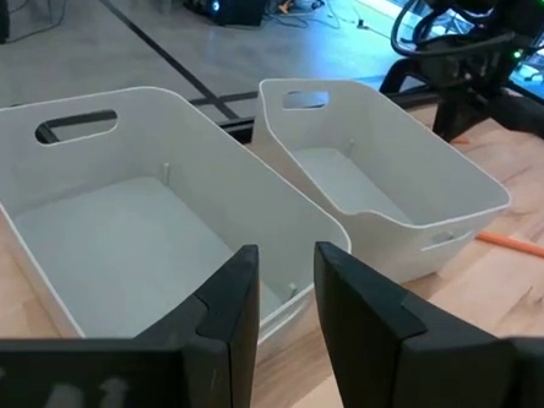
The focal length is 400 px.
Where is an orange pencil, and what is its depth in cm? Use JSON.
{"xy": [501, 240], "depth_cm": 38.7}
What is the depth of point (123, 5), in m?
3.06
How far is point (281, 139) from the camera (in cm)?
41.2
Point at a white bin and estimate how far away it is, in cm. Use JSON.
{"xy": [413, 200], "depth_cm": 38.8}
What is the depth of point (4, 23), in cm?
212.3
